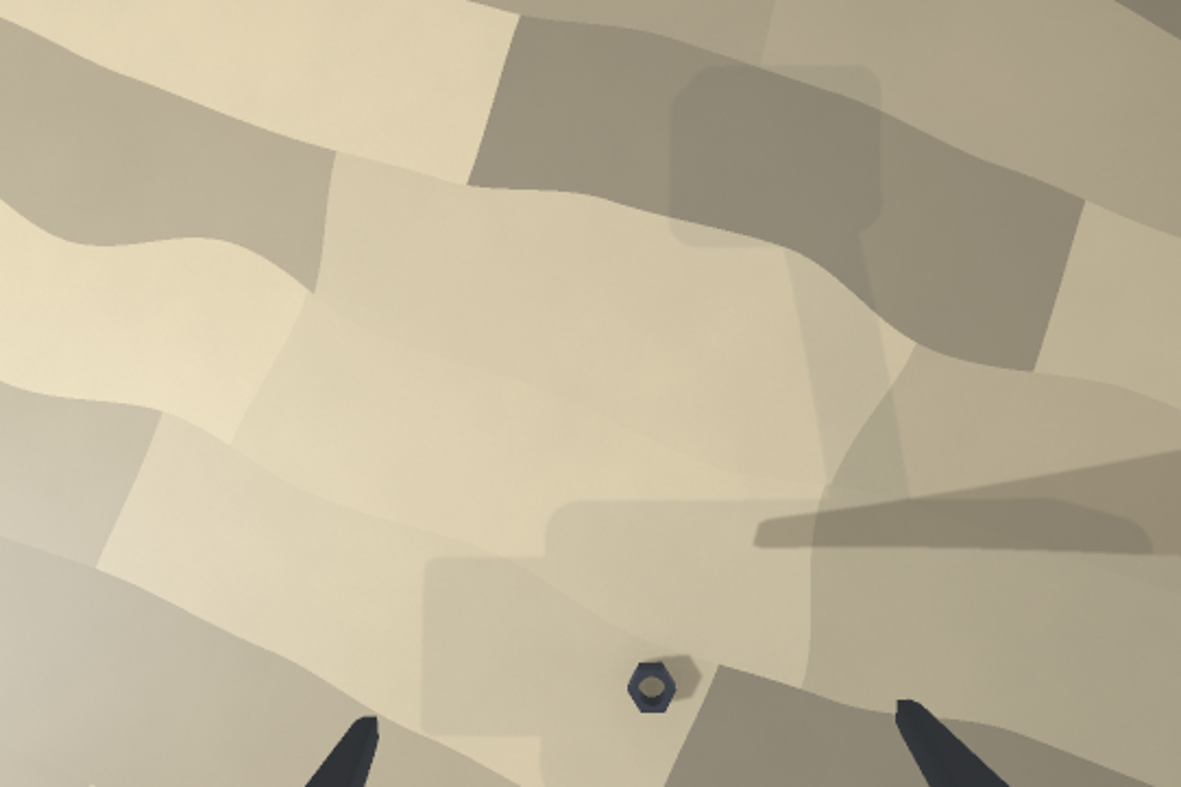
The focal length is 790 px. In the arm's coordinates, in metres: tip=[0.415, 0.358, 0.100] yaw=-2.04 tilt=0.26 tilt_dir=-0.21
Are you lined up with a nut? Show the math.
Nut: at (656, 700)
Spot straight below the gripper: (636, 616)
Error right in the picture ≈ 0.005 m
Error up in the picture ≈ -0.018 m
Picture right, in the arm's axes = (cos(yaw), sin(yaw)) = (cos(-2.04), sin(-2.04)) = (-0.452, -0.892)
Picture up, in the arm's axes = (-sin(yaw), cos(yaw)) = (0.892, -0.452)
Move = error right × picture right + error up × picture up = 0.005 × (-0.452, -0.892) + (-0.018) × (0.892, -0.452) = (-0.018, 0.004) m
Goal = tip + move = (0.415, 0.358) + (-0.018, 0.004) = (0.397, 0.362) m
Length of the move = √((-0.018)² + 0.004²) = 0.018 m
Lined up (within 0.02 m)? 0.018 < 0.02, so yes
